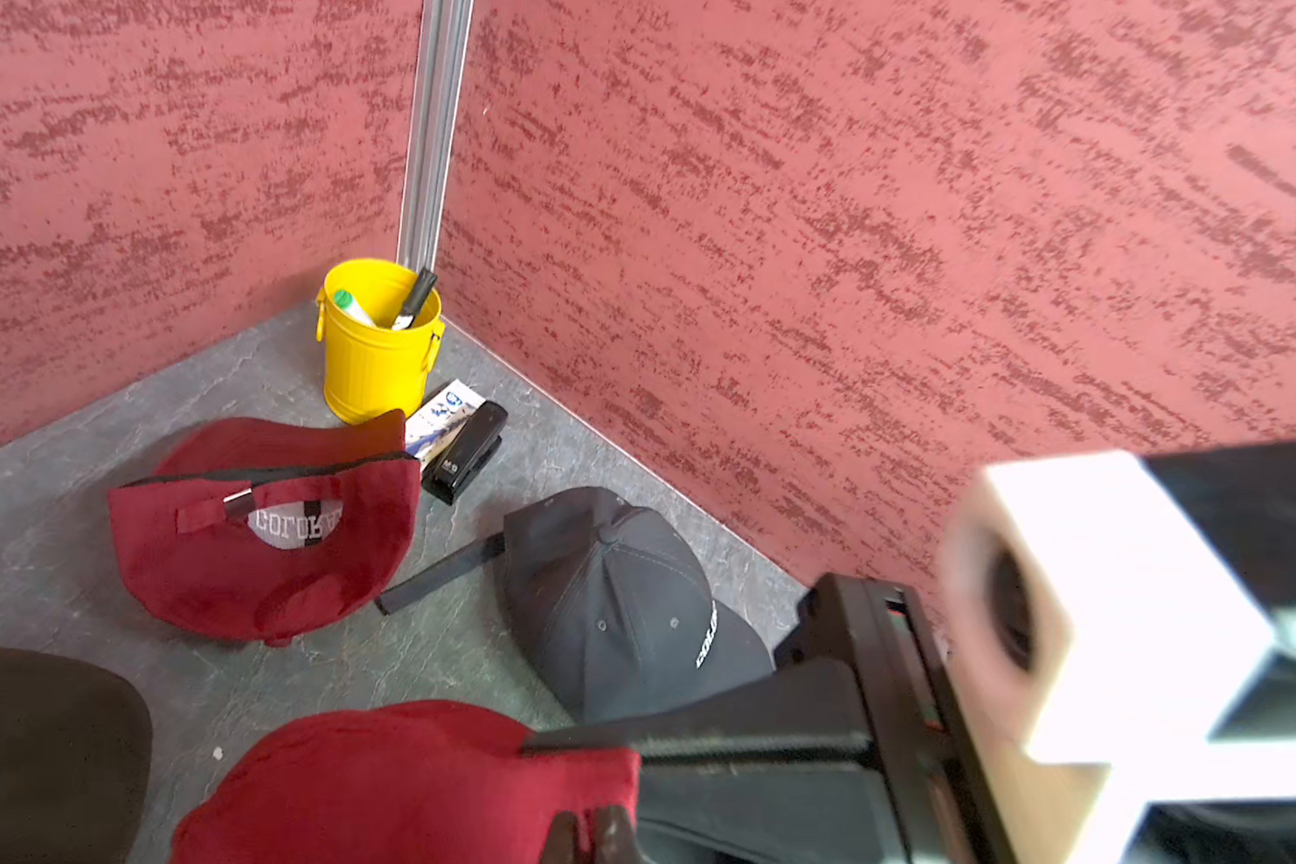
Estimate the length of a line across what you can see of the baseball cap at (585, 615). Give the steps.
Actual span ≈ 14.9 cm
Opposite edges: (547, 684), (646, 507)
Apparent span = √((646 - 547)² + (684 - 507)²) = 203 px
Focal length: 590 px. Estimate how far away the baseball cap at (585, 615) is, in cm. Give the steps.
Distance = focal length × actual span / apparent span = 590 × 14.9 / 203 = 43.3 cm
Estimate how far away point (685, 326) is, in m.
0.624
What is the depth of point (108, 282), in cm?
44.1
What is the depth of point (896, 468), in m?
0.591
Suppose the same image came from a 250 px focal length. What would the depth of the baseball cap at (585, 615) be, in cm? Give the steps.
Distance = focal length × actual span / apparent span = 250 × 14.9 / 203 = 18.3 cm
